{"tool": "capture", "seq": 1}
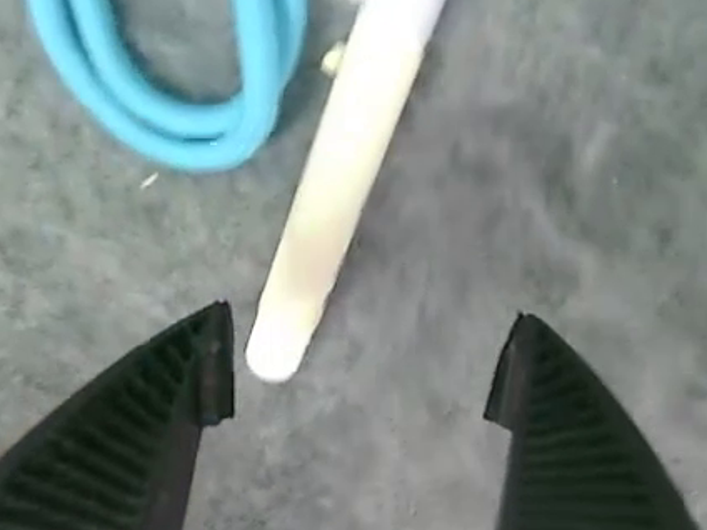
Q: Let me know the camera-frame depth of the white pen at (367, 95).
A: 123 millimeters
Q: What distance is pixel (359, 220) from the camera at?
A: 144 millimeters
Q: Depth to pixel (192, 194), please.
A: 140 millimeters
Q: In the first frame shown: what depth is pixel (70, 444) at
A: 95 millimeters
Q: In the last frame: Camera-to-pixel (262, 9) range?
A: 116 millimeters
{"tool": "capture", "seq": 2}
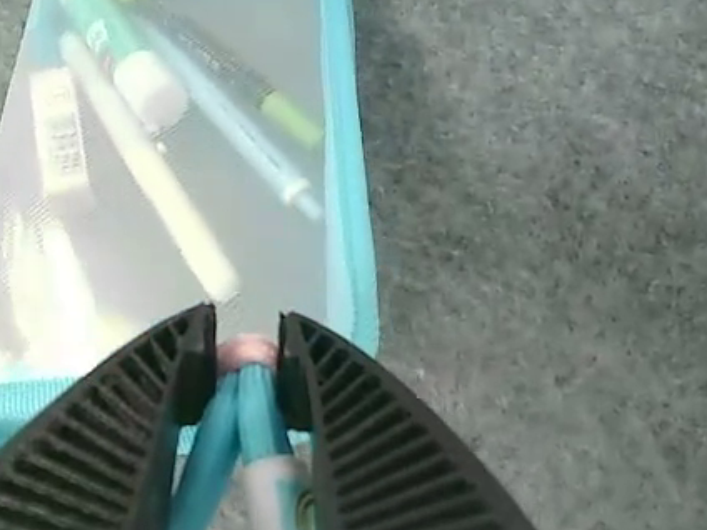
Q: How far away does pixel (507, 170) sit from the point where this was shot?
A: 330 millimeters
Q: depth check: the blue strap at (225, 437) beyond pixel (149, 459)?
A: Yes
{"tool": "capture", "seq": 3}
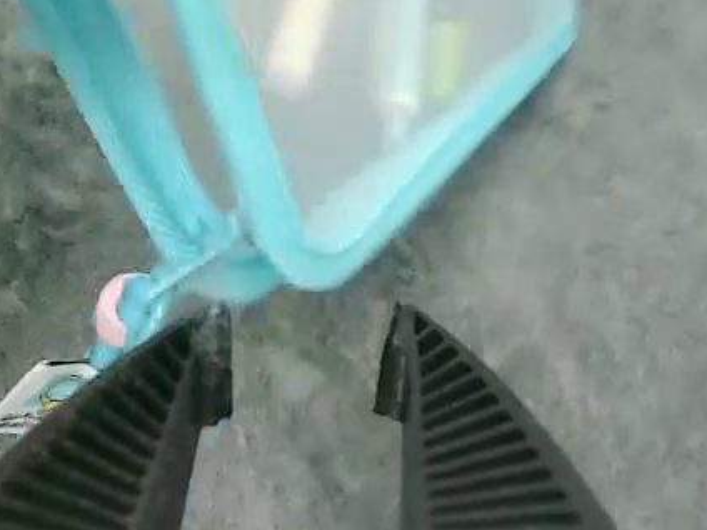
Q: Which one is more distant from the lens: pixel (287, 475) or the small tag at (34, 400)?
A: Pixel (287, 475)
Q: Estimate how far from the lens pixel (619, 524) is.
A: 301 millimeters
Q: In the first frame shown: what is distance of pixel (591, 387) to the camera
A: 112 millimeters
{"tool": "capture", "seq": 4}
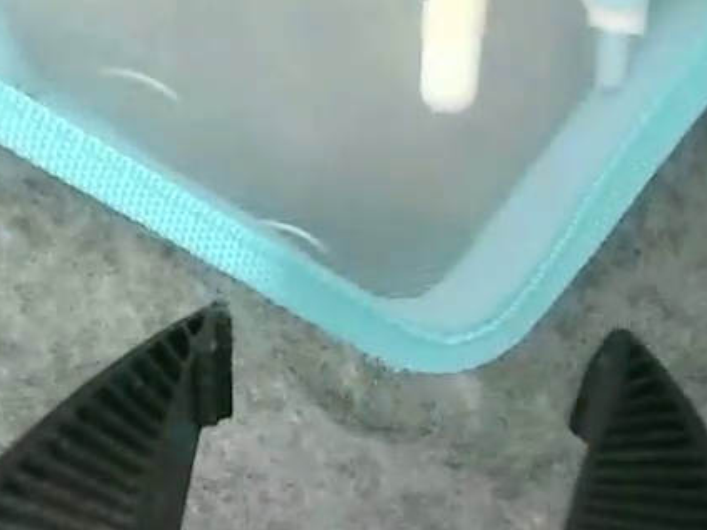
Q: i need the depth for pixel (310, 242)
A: 166 millimeters
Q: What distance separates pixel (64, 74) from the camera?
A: 150 millimeters
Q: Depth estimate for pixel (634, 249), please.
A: 175 millimeters
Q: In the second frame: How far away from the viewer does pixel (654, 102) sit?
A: 344 millimeters
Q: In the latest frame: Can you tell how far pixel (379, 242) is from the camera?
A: 168 millimeters
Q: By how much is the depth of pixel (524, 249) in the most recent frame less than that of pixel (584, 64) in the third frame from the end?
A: 179 millimeters
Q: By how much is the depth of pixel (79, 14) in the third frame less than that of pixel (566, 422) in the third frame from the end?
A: 177 millimeters
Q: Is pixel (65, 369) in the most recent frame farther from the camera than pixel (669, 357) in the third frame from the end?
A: No
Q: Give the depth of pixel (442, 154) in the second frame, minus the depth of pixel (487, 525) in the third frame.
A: 241 millimeters
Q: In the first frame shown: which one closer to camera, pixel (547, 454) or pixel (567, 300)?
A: Pixel (547, 454)
